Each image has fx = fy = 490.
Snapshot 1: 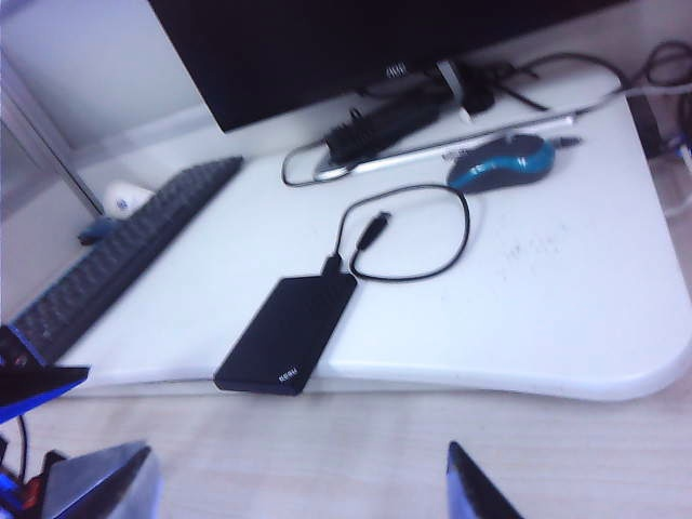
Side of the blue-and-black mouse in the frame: right.
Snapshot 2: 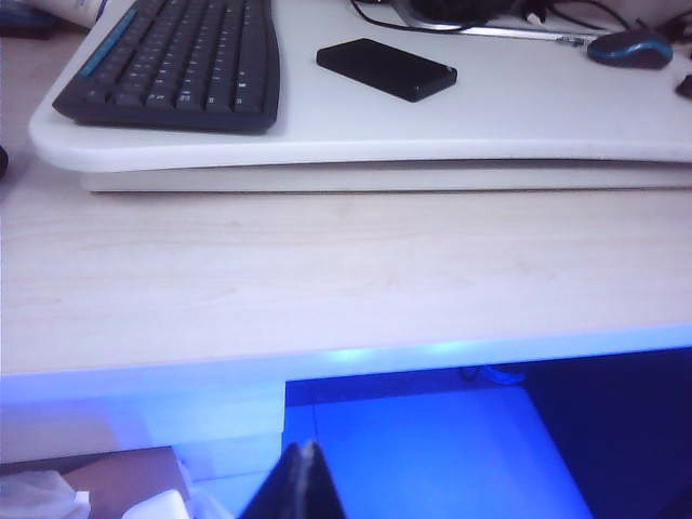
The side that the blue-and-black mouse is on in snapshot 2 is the right.
